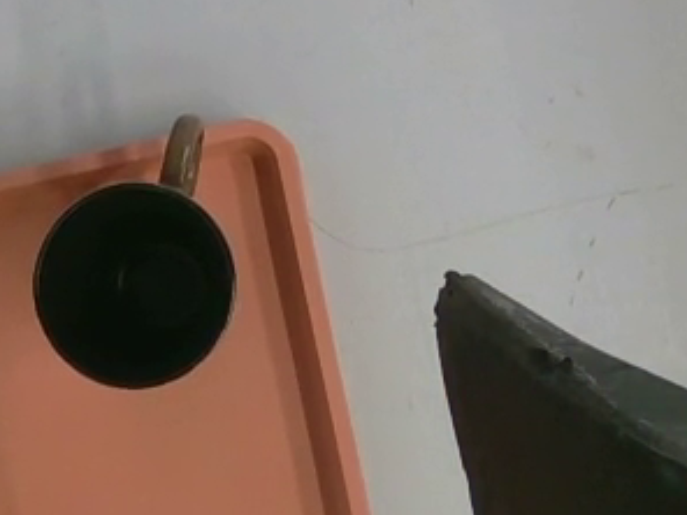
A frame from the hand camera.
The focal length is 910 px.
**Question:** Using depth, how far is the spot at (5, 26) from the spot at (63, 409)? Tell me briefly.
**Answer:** Roughly 6.8 inches in a straight line.

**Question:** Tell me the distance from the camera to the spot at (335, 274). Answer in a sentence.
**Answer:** It's 15.8 inches away.

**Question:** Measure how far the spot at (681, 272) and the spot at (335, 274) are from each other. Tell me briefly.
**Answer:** ~5.9 inches

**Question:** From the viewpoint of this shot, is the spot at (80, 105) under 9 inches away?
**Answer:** No

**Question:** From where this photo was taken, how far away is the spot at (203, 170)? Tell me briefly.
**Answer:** About 15.1 inches from the camera.

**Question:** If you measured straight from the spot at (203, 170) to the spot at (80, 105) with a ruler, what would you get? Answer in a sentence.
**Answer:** My estimate is 2.6 inches.

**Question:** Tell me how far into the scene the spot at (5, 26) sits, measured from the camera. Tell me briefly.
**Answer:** Somewhere near 15.3 inches.

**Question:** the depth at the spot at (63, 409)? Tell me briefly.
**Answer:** Maybe 14.6 inches.

